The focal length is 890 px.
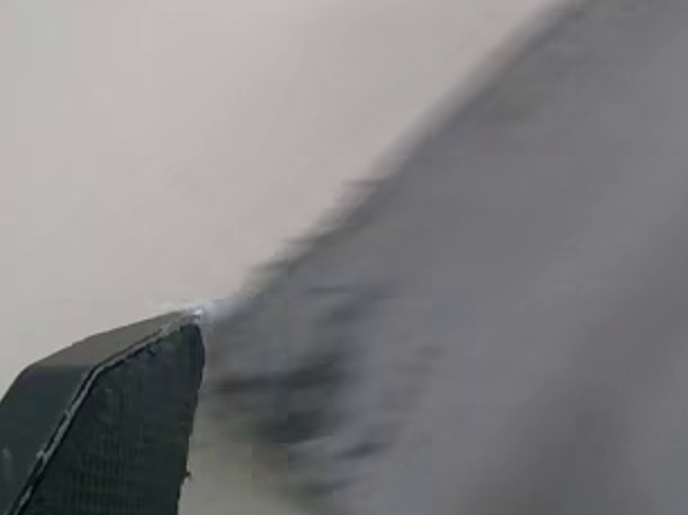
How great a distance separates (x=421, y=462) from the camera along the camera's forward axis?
0.156 metres

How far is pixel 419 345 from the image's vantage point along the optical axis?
171mm

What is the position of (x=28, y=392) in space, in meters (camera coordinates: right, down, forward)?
(-0.026, 0.011, 0.076)

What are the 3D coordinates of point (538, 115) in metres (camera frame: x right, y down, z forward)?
(0.044, -0.032, 0.199)

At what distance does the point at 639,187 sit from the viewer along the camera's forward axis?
18.2 centimetres

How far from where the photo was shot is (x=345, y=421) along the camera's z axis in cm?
16.5

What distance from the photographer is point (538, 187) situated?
0.617ft

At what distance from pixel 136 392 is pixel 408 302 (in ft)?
0.324

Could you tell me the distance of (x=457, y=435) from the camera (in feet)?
0.516

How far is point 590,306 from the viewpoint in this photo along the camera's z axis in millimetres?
167

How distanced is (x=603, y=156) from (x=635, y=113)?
0.047 ft

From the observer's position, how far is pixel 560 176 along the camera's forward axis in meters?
0.188

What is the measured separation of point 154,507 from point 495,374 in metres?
0.090

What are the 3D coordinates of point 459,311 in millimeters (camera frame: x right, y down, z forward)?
(23, 11, 174)

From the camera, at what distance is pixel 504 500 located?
0.481ft
